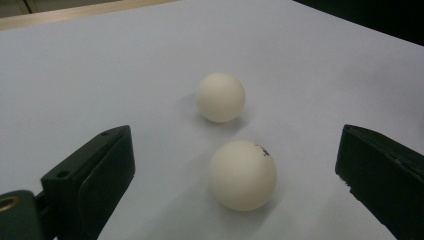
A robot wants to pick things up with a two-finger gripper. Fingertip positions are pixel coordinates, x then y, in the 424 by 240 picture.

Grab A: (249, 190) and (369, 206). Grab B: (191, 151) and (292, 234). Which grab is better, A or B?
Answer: B

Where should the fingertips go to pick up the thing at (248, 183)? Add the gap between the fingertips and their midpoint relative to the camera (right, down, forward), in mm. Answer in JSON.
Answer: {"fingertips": [[193, 167], [286, 209]], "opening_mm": 60, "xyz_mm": [16, 41, 130]}

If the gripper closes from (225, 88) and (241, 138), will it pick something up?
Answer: Yes

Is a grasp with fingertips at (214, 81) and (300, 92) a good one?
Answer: No

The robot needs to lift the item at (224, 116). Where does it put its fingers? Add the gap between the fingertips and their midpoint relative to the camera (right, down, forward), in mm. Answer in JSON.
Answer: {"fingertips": [[174, 111], [258, 107]], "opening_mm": 71, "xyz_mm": [6, -8, 177]}

